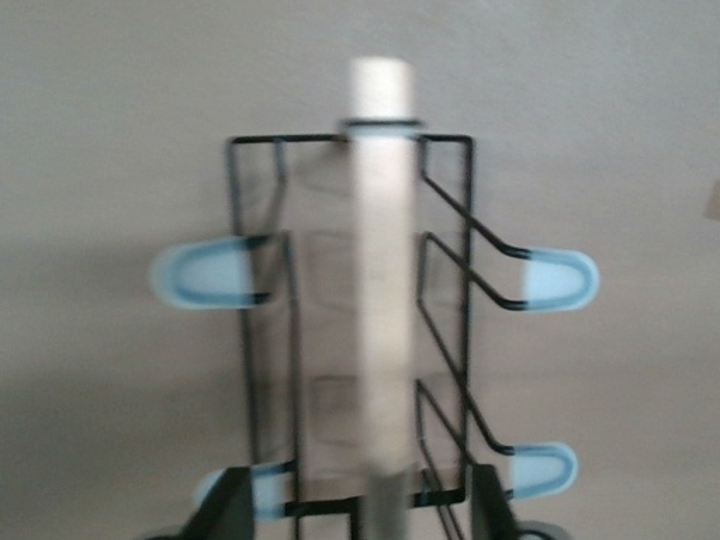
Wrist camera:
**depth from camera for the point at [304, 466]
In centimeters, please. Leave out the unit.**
33.8

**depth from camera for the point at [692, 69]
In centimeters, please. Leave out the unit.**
29.9

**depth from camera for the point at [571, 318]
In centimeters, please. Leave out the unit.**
32.7

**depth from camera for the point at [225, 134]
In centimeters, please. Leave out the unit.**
29.7

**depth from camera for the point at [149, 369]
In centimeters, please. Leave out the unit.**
32.3

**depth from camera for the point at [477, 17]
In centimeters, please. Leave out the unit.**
28.9

